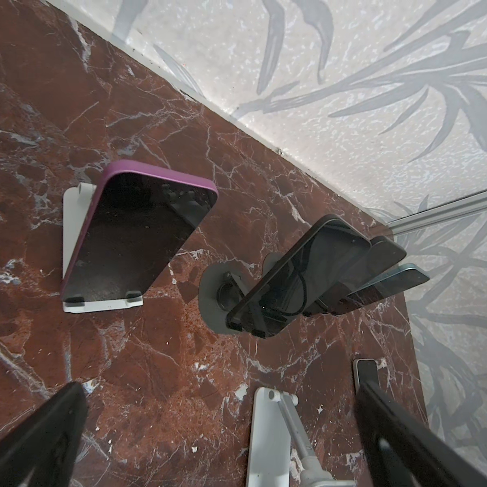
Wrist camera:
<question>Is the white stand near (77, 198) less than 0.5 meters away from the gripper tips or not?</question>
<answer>yes</answer>
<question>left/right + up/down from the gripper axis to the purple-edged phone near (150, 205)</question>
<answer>left 0.039 meters, up 0.034 meters</answer>
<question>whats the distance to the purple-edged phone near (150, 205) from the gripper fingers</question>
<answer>0.105 meters</answer>
